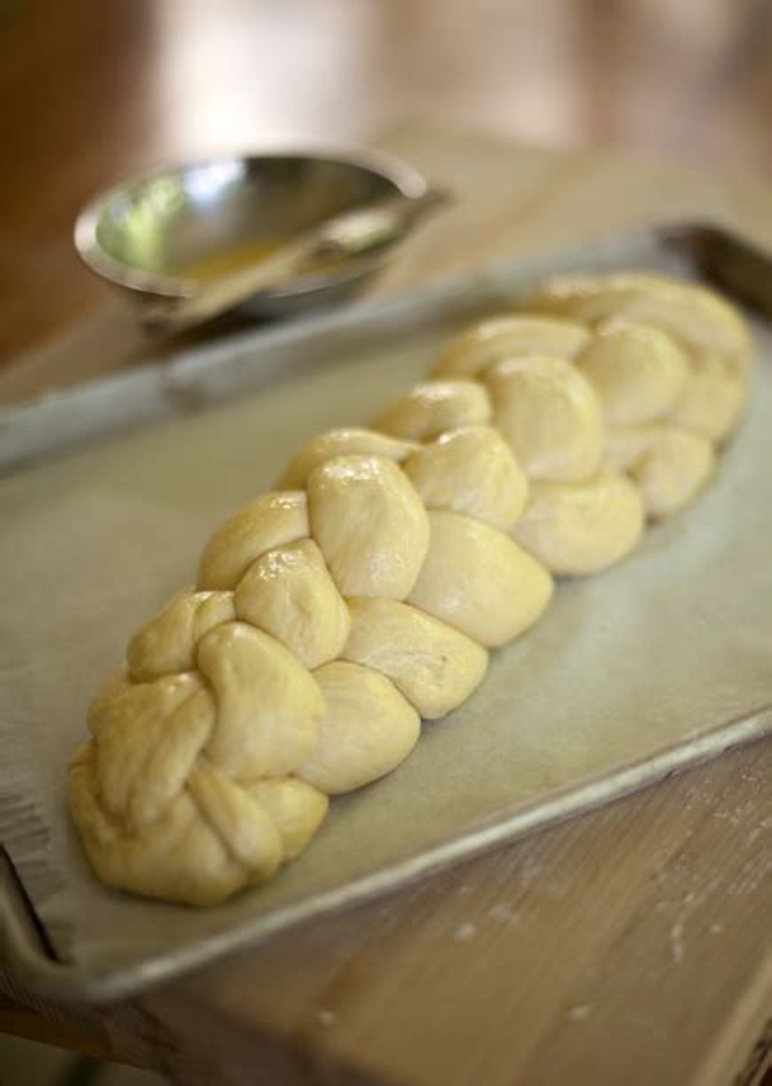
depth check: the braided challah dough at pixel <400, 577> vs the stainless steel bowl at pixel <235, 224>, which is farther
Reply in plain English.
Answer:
Comparing how far the braided challah dough at pixel <400, 577> and the stainless steel bowl at pixel <235, 224> are from the camera, the farther is the stainless steel bowl.
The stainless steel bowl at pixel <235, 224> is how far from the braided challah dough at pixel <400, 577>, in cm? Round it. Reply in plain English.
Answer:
The 3D distance between the braided challah dough at pixel <400, 577> and the stainless steel bowl at pixel <235, 224> comes to 29 centimeters.
